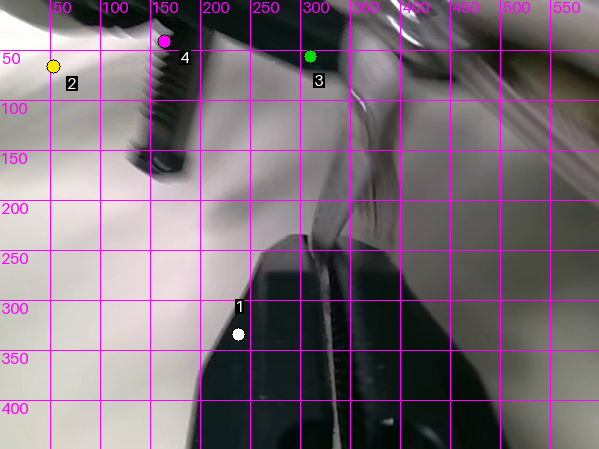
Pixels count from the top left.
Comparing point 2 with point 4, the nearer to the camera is point 4.
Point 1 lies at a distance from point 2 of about 19.8 centimeters.
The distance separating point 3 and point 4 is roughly 4.7 centimeters.
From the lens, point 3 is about 9.3 centimeters away.
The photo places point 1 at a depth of 7.0 centimeters.
